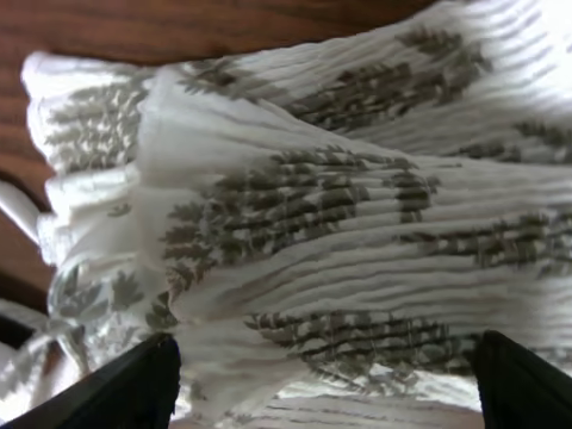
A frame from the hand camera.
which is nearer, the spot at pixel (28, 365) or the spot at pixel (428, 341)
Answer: the spot at pixel (428, 341)
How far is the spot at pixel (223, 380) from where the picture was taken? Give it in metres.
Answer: around 0.102 m
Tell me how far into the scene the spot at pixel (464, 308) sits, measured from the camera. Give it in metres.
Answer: around 0.093 m
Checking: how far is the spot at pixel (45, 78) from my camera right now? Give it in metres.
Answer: around 0.137 m
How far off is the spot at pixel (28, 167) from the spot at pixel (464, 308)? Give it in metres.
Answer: around 0.154 m
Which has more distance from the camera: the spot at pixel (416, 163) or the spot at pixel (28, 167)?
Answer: the spot at pixel (28, 167)
